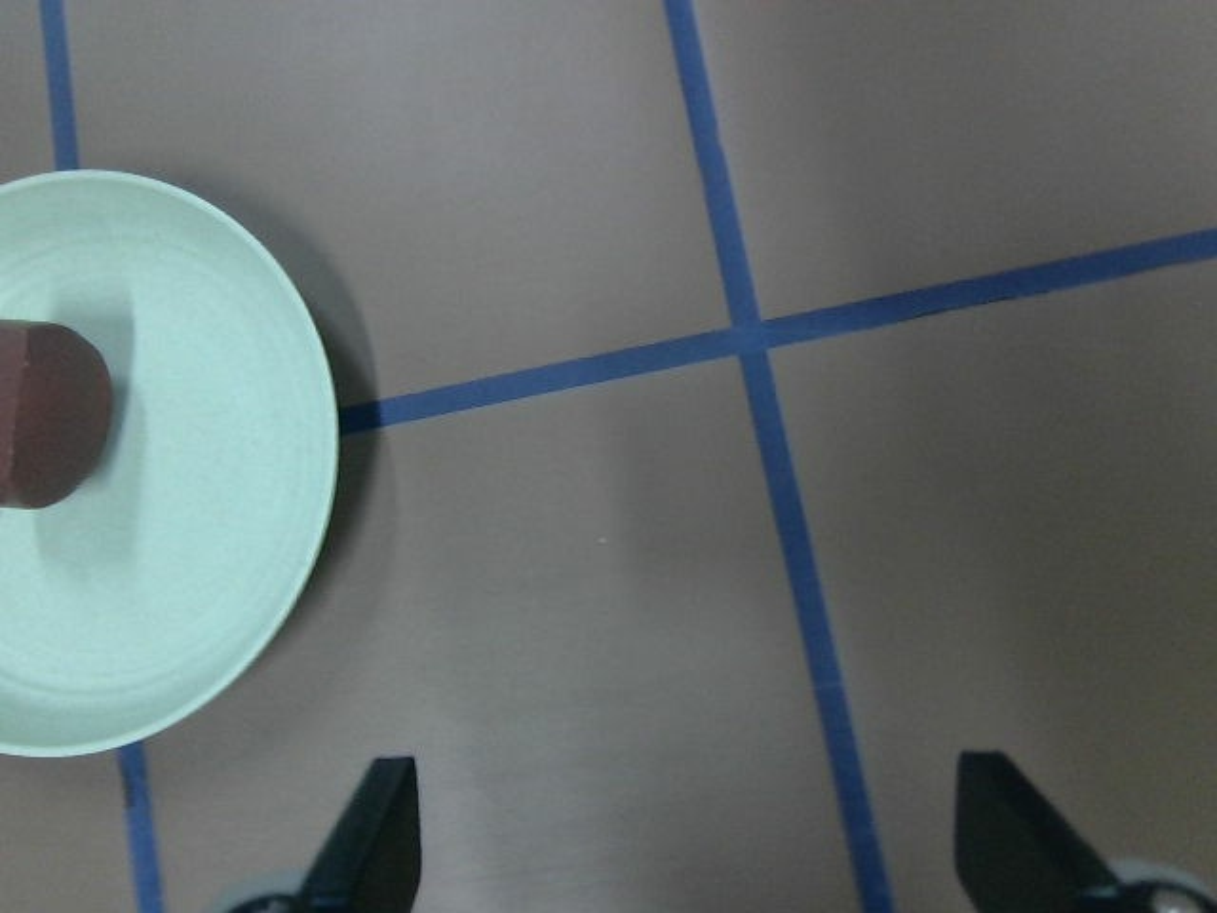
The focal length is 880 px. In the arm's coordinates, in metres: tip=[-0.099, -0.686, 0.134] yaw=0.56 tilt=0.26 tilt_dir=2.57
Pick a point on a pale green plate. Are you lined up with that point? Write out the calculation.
Pale green plate: at (145, 588)
Spot straight below the gripper: (696, 683)
Gap right in the picture: about -0.192 m
Gap up in the picture: about 0.033 m
Picture right, in the arm's axes = (cos(yaw), sin(yaw)) = (cos(0.56), sin(0.56)) = (0.847, 0.531)
Picture up, in the arm's axes = (-sin(yaw), cos(yaw)) = (-0.531, 0.847)
Move = gap right * picture right + gap up * picture up = -0.192 * (0.847, 0.531) + 0.033 * (-0.531, 0.847) = (-0.180, -0.074) m
Target = tip + move = (-0.099, -0.686) + (-0.180, -0.074) = (-0.279, -0.760) m
Distance to move = sqrt((-0.180)^2 + (-0.074)^2) = 0.195 m
Lined up (within 0.02 m)? 0.195 >= 0.02, so no
